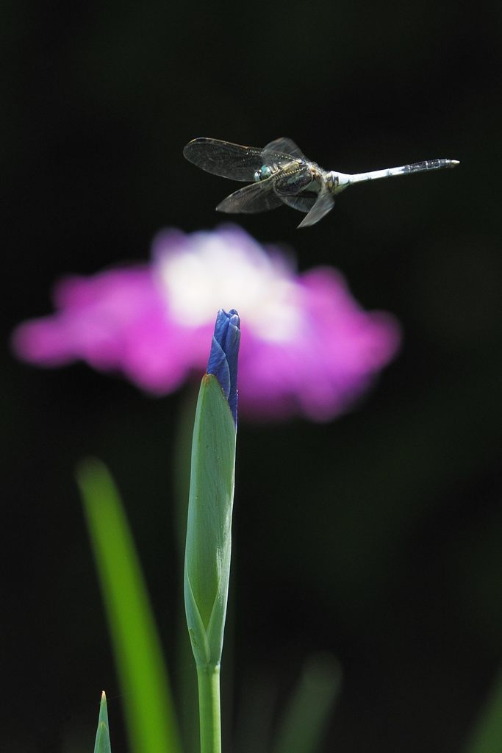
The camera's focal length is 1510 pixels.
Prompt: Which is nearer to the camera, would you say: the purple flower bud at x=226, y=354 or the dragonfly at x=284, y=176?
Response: The purple flower bud.

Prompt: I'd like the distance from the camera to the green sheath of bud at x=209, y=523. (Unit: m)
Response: 0.329 m.

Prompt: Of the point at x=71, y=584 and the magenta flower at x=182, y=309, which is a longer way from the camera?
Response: The point at x=71, y=584.

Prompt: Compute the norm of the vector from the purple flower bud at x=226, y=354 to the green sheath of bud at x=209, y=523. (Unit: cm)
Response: 3.7 cm.

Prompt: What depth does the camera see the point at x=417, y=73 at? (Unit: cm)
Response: 86.4 cm.

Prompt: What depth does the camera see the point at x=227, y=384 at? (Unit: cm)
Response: 32.8 cm.

